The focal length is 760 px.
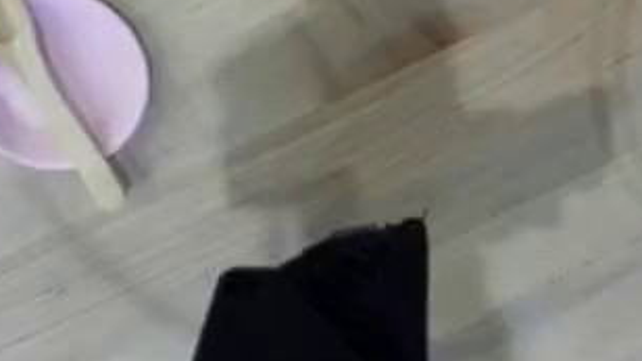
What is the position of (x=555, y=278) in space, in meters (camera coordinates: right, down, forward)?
(0.126, 0.053, 0.394)

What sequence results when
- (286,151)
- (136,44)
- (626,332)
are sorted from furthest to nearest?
(626,332)
(286,151)
(136,44)

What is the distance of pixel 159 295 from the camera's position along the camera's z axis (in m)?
0.381

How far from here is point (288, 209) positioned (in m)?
0.377

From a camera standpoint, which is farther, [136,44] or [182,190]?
[182,190]

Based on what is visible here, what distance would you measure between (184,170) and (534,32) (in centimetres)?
18.2

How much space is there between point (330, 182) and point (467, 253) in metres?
0.081

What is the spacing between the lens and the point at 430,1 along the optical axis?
36.0 cm

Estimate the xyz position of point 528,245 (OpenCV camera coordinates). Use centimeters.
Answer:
(10.9, 3.4, 38.9)

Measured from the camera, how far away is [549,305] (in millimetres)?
397

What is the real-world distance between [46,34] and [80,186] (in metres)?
0.069

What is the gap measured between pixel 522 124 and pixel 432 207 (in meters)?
0.062

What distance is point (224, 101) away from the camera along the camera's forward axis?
36.4 centimetres

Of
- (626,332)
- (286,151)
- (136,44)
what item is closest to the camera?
(136,44)

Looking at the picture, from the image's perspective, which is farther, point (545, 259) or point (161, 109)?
point (545, 259)

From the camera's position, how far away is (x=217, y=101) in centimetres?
36.3

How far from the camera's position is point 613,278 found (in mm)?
396

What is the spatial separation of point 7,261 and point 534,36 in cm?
27.1

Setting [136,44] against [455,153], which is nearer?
[136,44]

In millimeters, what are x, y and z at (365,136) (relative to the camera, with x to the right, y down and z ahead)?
(22, -21, 371)

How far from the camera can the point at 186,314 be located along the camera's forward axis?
0.384 metres

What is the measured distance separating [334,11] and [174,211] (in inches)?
4.77

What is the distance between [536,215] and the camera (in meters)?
0.386
